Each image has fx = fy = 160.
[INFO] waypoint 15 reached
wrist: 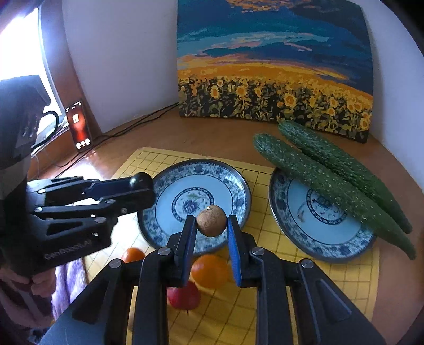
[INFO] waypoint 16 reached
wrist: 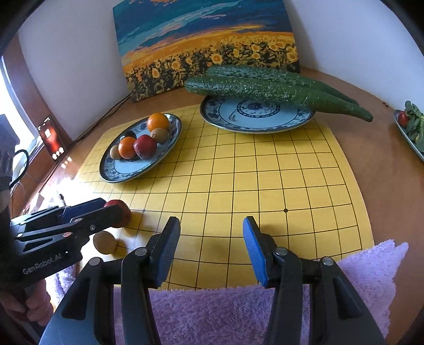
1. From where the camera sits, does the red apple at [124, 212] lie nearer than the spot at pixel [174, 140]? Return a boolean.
true
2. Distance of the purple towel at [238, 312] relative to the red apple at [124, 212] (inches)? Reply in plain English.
A string stretched from the red apple at [124, 212] to the purple towel at [238, 312] would measure 5.3 inches.
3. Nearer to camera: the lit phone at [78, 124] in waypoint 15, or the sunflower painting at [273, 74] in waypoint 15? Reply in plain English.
From the camera's viewpoint, the closer of the lit phone at [78, 124] in waypoint 15 and the sunflower painting at [273, 74] in waypoint 15 is the sunflower painting.
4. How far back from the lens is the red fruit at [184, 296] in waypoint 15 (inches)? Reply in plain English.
The red fruit at [184, 296] in waypoint 15 is at a depth of 4.5 inches.
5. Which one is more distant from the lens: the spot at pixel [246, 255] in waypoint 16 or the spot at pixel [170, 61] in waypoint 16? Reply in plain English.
Comparing how far the spot at pixel [246, 255] in waypoint 16 and the spot at pixel [170, 61] in waypoint 16 are from the camera, the farther is the spot at pixel [170, 61] in waypoint 16.
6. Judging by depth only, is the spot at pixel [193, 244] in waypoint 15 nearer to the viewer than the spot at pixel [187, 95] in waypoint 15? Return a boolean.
true
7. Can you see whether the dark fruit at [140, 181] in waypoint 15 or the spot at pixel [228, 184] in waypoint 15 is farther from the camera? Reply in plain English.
Between the dark fruit at [140, 181] in waypoint 15 and the spot at pixel [228, 184] in waypoint 15, the greater distance from the camera belongs to the spot at pixel [228, 184] in waypoint 15.
